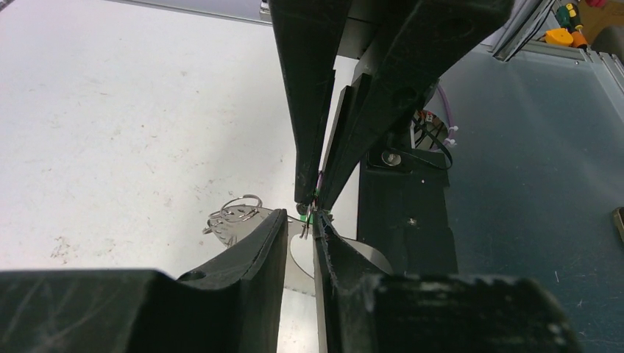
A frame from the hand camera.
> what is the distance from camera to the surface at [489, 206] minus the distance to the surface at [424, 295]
The surface at [489, 206] is 17.1 inches farther back.
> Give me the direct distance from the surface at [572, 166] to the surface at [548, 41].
About 17.2 inches, straight-line.
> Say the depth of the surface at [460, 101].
I'd estimate 23.2 inches.
